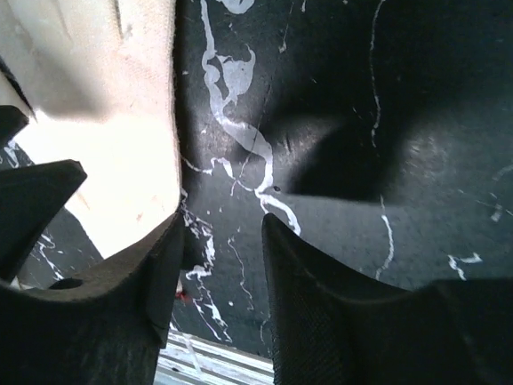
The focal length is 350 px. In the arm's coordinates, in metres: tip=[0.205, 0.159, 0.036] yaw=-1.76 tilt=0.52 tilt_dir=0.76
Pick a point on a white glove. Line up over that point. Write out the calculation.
White glove: pixel (84, 49)
Where the gripper would land: (245, 191)
Gap right in the image ≈ -0.075 m
Gap up in the image ≈ 0.061 m
Image right, in the arm's axes = (cos(yaw), sin(yaw)) = (cos(-1.76), sin(-1.76)) = (-0.188, -0.982)
Image up, in the arm's axes = (-sin(yaw), cos(yaw)) = (0.982, -0.188)
Move = gap right · image right + gap up · image up = -0.075 · (-0.188, -0.982) + 0.061 · (0.982, -0.188) = (0.074, 0.062) m
Target = tip + move = (0.205, 0.159) + (0.074, 0.062) = (0.279, 0.221) m
Length of the move = √(0.074² + 0.062²) = 0.097 m
Already lined up (within 0.02 m)? 0.097 ≥ 0.02, so no
